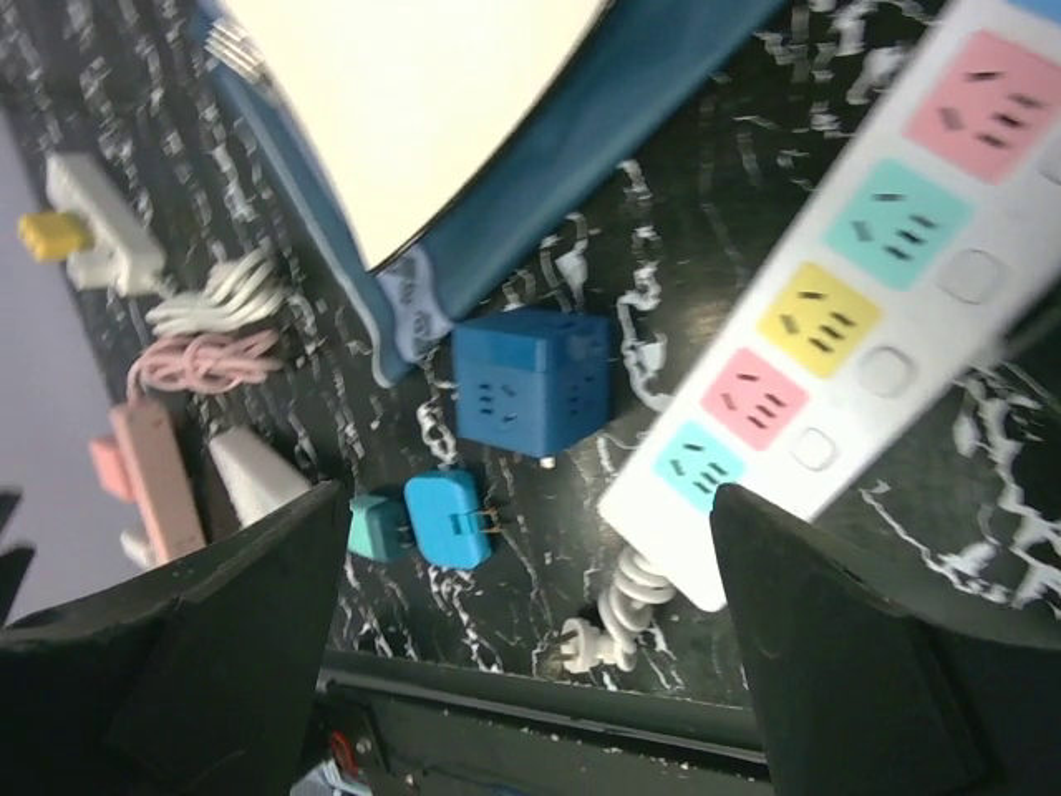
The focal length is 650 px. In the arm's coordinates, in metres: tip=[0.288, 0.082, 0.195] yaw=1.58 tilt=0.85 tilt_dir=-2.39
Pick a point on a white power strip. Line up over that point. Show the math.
White power strip: pixel (919, 252)
Where the gripper would land: (757, 368)
Offset right in the picture ≈ 0.052 m
Offset up in the picture ≈ 0.048 m
Picture right, in the arm's axes = (cos(yaw), sin(yaw)) = (cos(1.58), sin(1.58)) = (-0.009, 1.000)
Picture up, in the arm's axes = (-sin(yaw), cos(yaw)) = (-1.000, -0.009)
Move = offset right * picture right + offset up * picture up = 0.052 * (-0.009, 1.000) + 0.048 * (-1.000, -0.009) = (-0.048, 0.052) m
New position = tip + move = (0.288, 0.082) + (-0.048, 0.052) = (0.240, 0.134) m
Length of the move = sqrt((-0.048)^2 + 0.052^2) = 0.071 m
Lined up to begin with (within 0.02 m)? 0.071 >= 0.02, so no
